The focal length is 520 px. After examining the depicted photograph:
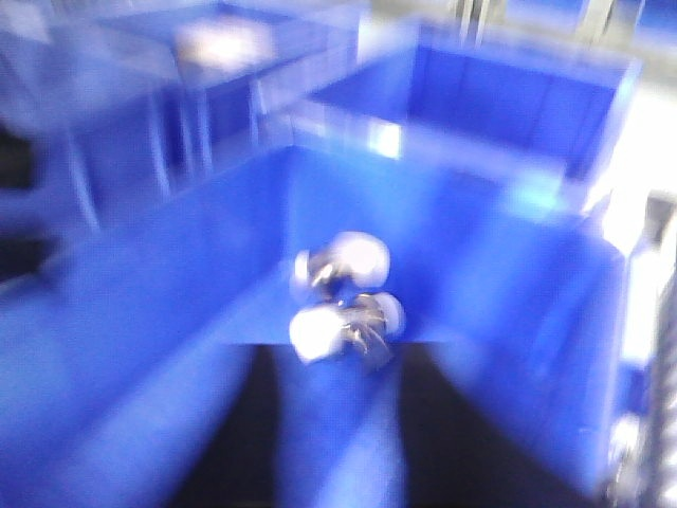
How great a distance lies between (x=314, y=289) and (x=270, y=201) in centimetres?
10.0

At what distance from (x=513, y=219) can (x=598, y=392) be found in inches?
7.17

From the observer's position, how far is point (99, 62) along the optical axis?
0.62m

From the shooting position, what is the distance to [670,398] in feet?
1.57

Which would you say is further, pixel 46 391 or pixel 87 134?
pixel 87 134

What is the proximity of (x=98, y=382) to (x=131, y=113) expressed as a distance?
269 mm

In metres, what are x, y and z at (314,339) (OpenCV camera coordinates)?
(-0.019, 0.088, 0.458)

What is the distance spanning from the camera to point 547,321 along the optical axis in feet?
1.55

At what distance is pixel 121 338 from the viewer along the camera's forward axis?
397 mm

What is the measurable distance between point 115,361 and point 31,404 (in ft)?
0.21

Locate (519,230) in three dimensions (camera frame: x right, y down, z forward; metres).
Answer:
(0.156, -0.007, 0.445)

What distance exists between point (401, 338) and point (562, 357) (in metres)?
0.15

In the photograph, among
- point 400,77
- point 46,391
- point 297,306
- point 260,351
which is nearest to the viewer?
point 260,351

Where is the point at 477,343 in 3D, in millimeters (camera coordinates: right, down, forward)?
(140, 104, 520)

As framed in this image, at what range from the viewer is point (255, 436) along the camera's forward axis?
86 mm

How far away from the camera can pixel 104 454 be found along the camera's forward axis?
15.44 inches

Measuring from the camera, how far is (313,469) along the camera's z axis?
1.293 ft

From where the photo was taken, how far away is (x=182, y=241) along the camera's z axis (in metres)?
0.42

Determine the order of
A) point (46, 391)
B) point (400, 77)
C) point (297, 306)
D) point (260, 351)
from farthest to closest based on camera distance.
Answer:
1. point (400, 77)
2. point (297, 306)
3. point (46, 391)
4. point (260, 351)

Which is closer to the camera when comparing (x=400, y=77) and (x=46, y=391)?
(x=46, y=391)

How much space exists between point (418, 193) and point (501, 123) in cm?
46.4

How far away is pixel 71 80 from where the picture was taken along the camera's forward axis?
25.88 inches

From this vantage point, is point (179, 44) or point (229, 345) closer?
point (229, 345)
